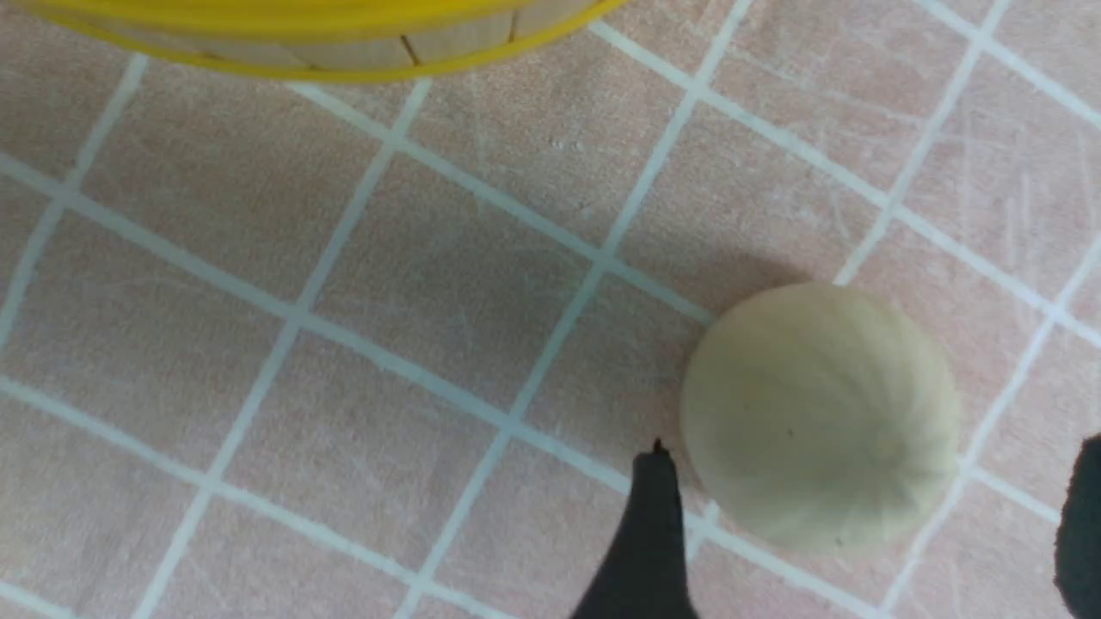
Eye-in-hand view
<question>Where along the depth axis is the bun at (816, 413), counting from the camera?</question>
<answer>0.140 m or so.</answer>
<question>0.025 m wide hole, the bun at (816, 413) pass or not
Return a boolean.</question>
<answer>false</answer>
